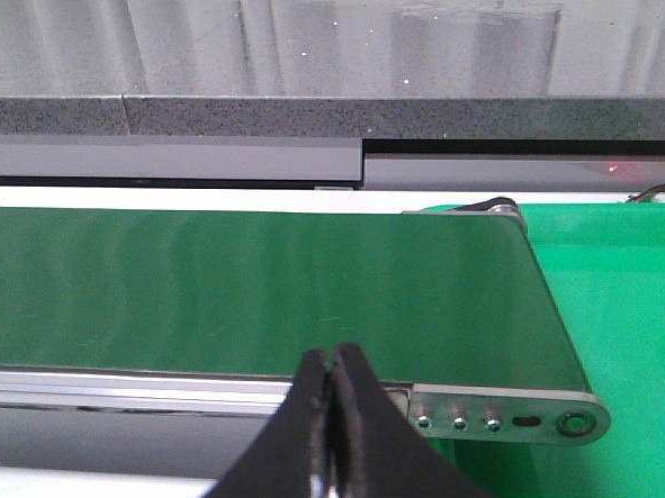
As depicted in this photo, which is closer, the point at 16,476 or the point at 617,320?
the point at 16,476

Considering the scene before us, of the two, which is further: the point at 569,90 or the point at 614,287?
the point at 569,90

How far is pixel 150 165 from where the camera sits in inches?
22.13

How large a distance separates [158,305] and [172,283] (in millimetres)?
19

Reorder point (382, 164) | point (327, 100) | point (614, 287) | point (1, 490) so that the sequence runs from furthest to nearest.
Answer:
point (382, 164) > point (327, 100) > point (614, 287) > point (1, 490)

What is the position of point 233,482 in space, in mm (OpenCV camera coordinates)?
(-12, 29, 69)

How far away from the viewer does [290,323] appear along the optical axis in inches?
10.92

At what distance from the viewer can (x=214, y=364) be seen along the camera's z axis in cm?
25.4

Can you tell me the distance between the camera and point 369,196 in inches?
21.53

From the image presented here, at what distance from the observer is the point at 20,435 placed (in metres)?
0.279

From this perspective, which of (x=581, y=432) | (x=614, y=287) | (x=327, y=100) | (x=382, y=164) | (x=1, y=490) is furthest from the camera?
(x=382, y=164)

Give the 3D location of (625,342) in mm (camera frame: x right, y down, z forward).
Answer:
(185, 59, 357)

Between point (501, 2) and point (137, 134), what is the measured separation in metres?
0.665

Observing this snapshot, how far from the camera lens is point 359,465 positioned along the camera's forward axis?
7.3 centimetres

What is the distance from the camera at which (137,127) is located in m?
0.526

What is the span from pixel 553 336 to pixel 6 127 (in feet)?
1.710

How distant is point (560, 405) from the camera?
23.4 cm

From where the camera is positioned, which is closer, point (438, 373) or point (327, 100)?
point (438, 373)

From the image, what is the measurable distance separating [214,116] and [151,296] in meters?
0.264

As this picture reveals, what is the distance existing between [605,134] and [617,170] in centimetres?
5.4

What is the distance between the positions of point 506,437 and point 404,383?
50mm

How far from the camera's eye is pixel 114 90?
0.526 m

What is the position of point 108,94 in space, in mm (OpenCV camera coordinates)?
(-209, -144, 516)
